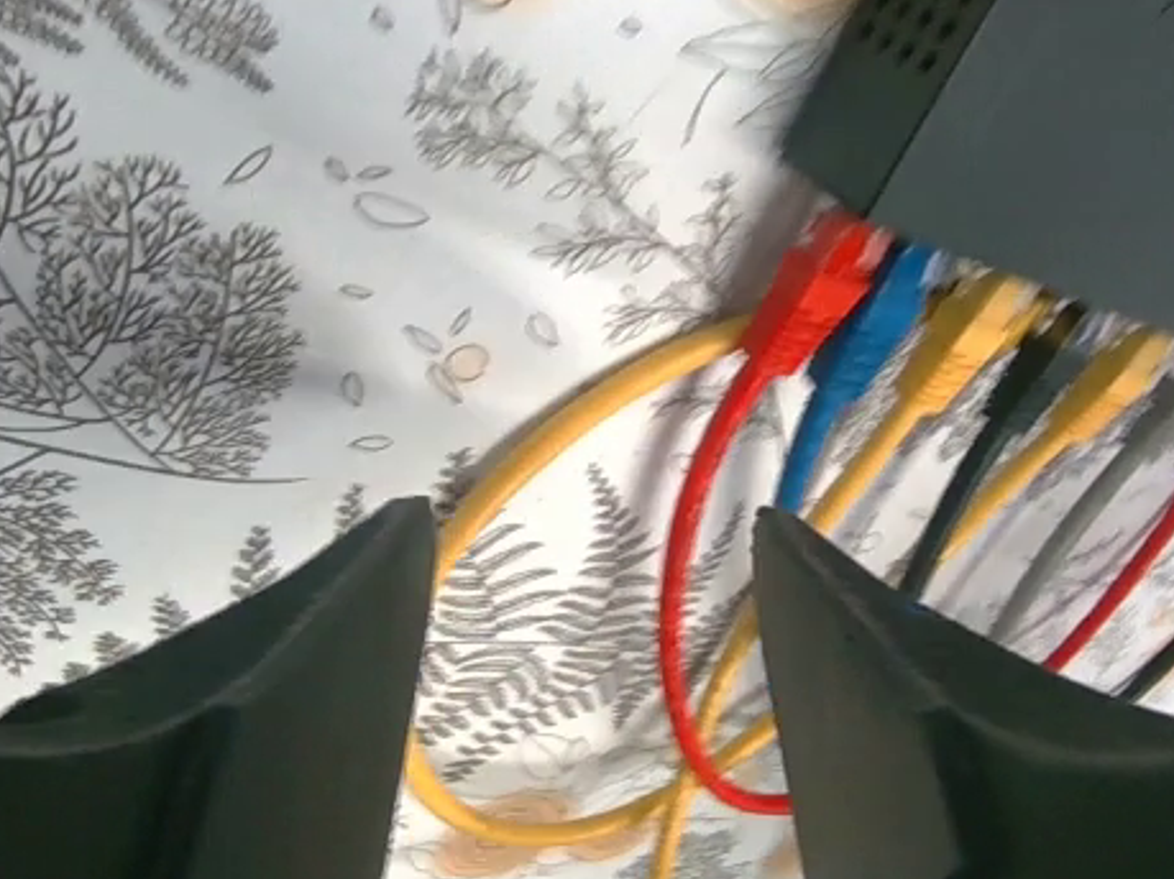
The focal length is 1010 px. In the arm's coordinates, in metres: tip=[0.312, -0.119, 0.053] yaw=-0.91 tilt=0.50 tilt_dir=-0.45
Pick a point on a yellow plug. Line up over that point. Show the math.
Yellow plug: at (1121, 371)
Going straight down, the gripper lands at: (499, 390)
Gap right in the picture ≈ 0.139 m
Gap up in the picture ≈ -0.025 m
Picture right, in the arm's axes = (cos(yaw), sin(yaw)) = (cos(-0.91), sin(-0.91)) = (0.614, -0.790)
Picture up, in the arm's axes = (-sin(yaw), cos(yaw)) = (0.790, 0.614)
Move = gap right × picture right + gap up × picture up = 0.139 × (0.614, -0.790) + (-0.025) × (0.790, 0.614) = (0.066, -0.125) m
Goal = tip + move = (0.312, -0.119) + (0.066, -0.125) = (0.378, -0.244) m
Distance to move = √(0.066² + (-0.125)²) = 0.141 m
Lined up before the move (within 0.02 m)? 0.141 ≥ 0.02, so no
